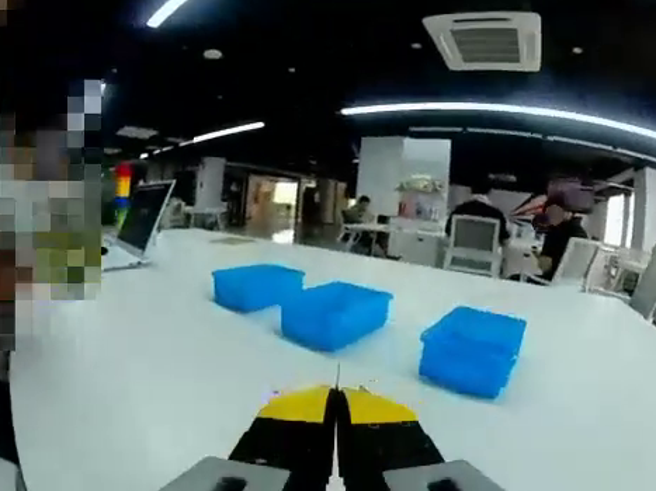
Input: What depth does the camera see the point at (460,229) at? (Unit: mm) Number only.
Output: 2445
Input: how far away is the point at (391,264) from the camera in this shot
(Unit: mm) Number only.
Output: 1110
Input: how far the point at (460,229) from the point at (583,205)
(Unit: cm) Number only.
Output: 134.9
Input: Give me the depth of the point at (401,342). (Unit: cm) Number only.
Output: 43.9
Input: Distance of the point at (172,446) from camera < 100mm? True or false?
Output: false
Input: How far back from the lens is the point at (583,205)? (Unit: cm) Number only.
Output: 203.1
